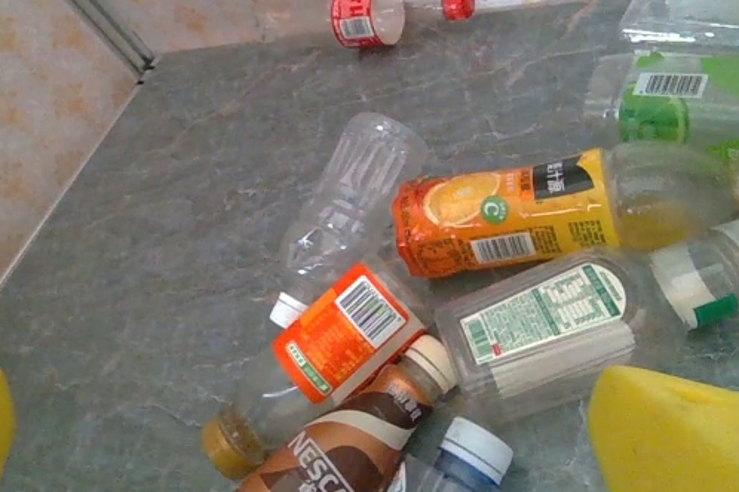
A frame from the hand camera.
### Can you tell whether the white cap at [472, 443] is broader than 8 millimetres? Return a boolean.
true

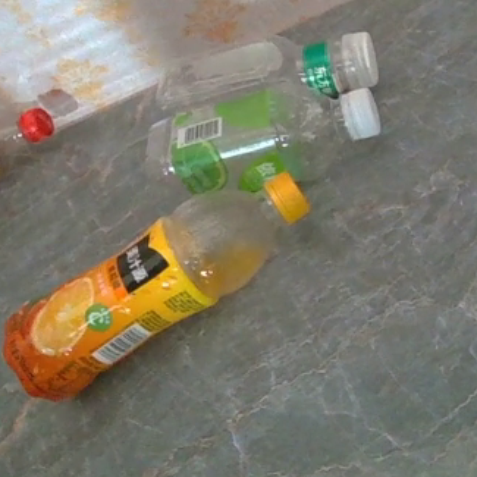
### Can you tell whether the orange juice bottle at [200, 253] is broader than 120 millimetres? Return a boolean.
false

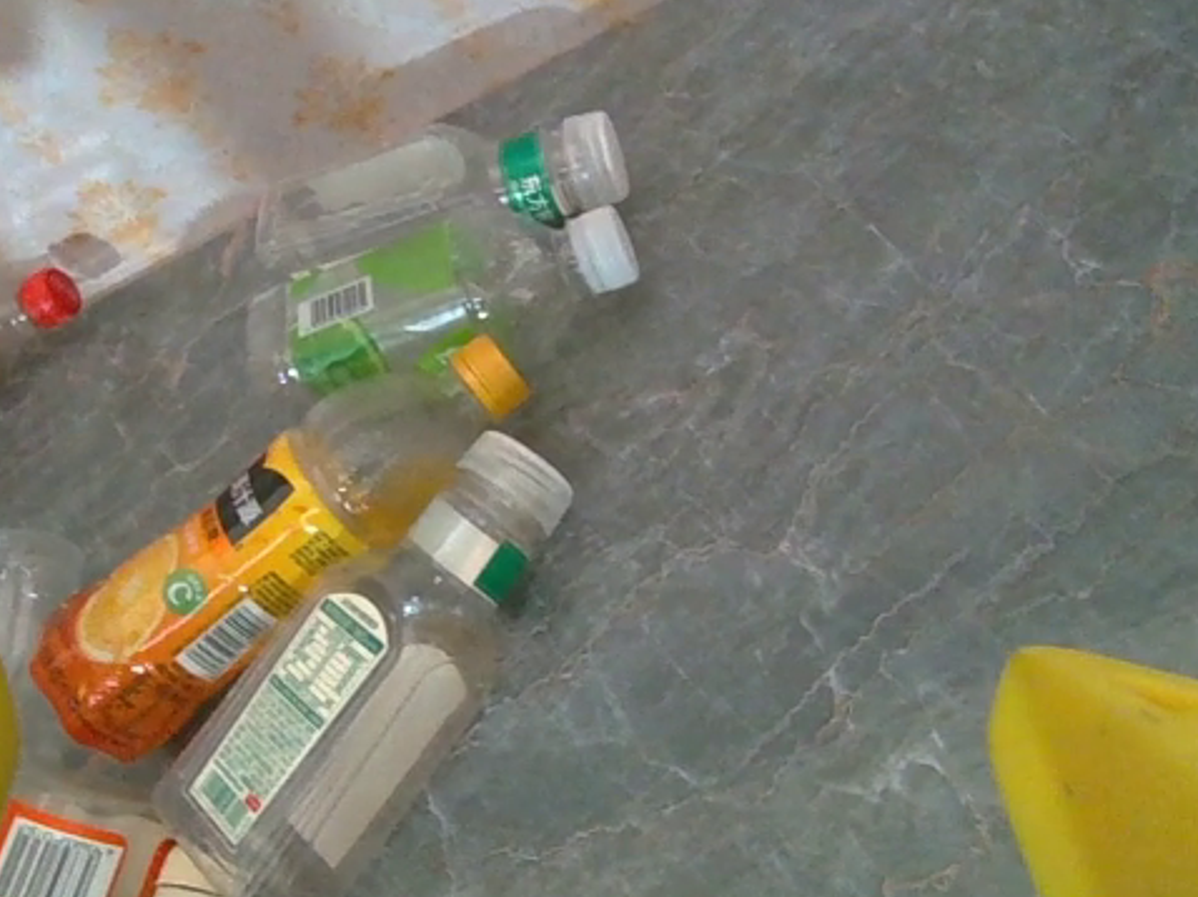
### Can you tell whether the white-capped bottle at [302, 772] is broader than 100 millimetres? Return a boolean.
false

